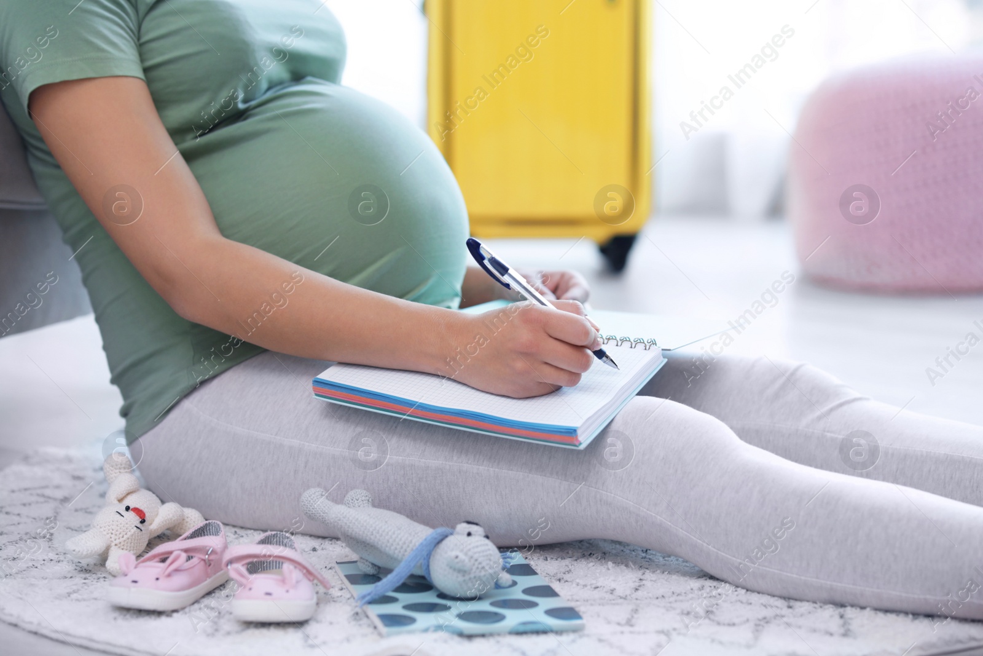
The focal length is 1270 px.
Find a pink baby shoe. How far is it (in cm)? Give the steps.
Position in the image: (172, 572)
Edges: (109, 602), (226, 545)
Apparent size = √((226 − 109)² + (602 − 545)²) = 130 px
Real size ≈ 7.7 cm
Depth = focal length × real size / apparent size = 1270 × 7.7 / 130 = 75.2 cm
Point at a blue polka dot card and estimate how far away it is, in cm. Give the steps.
Position in the image: (465, 613)
Edges: (349, 589), (579, 613)
Apparent size = √((579 − 349)² + (613 − 589)²) = 231 px
Real size ≈ 13.4 cm
Depth = focal length × real size / apparent size = 1270 × 13.4 / 231 = 73.7 cm
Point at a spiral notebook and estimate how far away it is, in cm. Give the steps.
Position in the image: (504, 410)
Edges: (316, 395), (708, 334)
Apparent size = √((708 − 316)² + (395 − 334)²) = 397 px
Real size ≈ 24.6 cm
Depth = focal length × real size / apparent size = 1270 × 24.6 / 397 = 78.7 cm
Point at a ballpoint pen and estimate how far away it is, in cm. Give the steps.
Position in the image: (517, 284)
Edges: (468, 243), (619, 367)
Apparent size = √((619 − 468)² + (367 − 243)²) = 195 px
Real size ≈ 12.6 cm
Depth = focal length × real size / apparent size = 1270 × 12.6 / 195 = 82.1 cm
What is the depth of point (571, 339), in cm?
75.0
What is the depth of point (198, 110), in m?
0.86
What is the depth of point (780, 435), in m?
0.86
